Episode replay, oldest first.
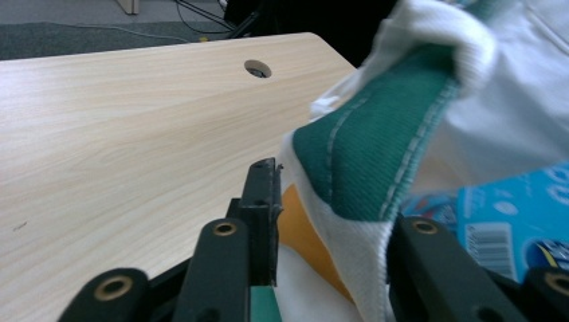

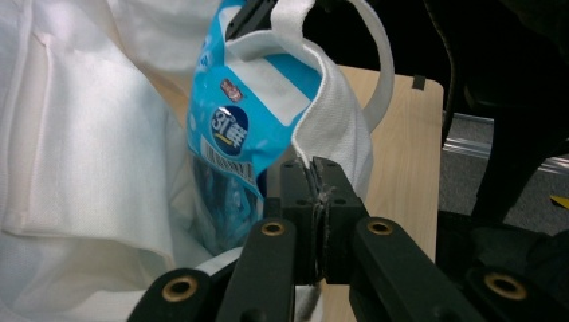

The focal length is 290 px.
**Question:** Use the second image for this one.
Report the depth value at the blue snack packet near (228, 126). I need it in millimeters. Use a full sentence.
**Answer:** Relative to the camera, the blue snack packet near (228, 126) sits at a depth of 179mm.

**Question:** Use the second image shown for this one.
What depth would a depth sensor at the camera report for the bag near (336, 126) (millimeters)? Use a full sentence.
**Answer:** Along the camera's viewing axis, the bag near (336, 126) is 138mm out.

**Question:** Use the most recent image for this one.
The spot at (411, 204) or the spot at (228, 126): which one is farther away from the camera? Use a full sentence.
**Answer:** Checking the spot at (411, 204) against the spot at (228, 126), the farther from the camera turns out to be the spot at (411, 204).

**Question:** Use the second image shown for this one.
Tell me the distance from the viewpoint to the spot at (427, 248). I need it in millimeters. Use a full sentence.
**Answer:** The estimated depth of the spot at (427, 248) from the camera is 331mm.

